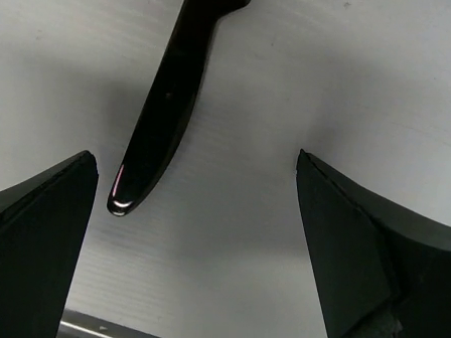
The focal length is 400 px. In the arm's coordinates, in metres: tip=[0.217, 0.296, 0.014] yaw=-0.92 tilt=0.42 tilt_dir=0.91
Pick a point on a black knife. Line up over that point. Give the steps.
Black knife: at (184, 57)
Where the gripper would land: (197, 156)
Error right in the image ≈ -0.003 m
Error up in the image ≈ 0.041 m
Image right, in the arm's axes = (cos(yaw), sin(yaw)) = (cos(-0.92), sin(-0.92)) = (0.606, -0.796)
Image up, in the arm's axes = (-sin(yaw), cos(yaw)) = (0.796, 0.606)
Move = error right · image right + error up · image up = -0.003 · (0.606, -0.796) + 0.041 · (0.796, 0.606) = (0.031, 0.027) m
Target = tip + move = (0.217, 0.296) + (0.031, 0.027) = (0.248, 0.323) m
Distance to move = √(0.031² + 0.027²) = 0.041 m
Lined up to begin with (within 0.02 m)? 0.041 ≥ 0.02, so no
